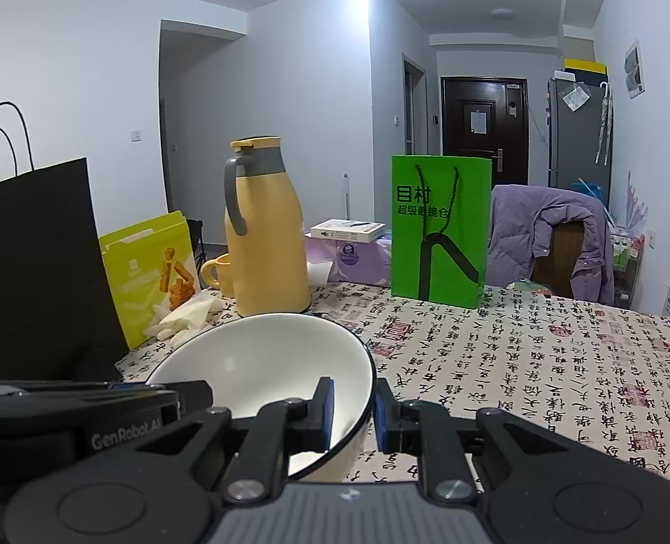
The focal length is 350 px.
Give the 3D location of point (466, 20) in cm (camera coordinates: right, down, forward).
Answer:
(153.5, -312.4, 329.4)

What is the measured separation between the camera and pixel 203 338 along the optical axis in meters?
0.181

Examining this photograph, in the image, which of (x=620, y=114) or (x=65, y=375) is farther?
(x=620, y=114)

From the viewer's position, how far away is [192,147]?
3.874 metres

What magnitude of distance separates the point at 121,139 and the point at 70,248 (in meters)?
2.470

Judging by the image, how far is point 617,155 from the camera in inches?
81.69

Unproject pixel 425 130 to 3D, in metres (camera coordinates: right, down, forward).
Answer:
(1.130, -1.836, 4.188)

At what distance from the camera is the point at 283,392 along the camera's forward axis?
0.185m

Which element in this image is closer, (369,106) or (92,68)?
(92,68)

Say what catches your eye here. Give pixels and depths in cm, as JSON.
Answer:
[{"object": "shared large white ceramic bowl", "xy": [265, 359], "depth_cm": 18.9}, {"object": "green paper bag", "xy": [439, 231], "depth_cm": 62.5}]

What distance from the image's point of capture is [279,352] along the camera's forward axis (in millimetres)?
189

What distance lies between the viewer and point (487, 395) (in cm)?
39.3

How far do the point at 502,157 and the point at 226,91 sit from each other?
3.619 m

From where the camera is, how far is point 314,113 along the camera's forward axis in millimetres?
3006

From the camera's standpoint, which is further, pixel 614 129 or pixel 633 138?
pixel 614 129

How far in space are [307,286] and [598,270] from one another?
3.435 ft

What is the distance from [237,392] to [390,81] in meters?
3.463

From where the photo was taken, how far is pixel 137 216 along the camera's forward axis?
99.34 inches
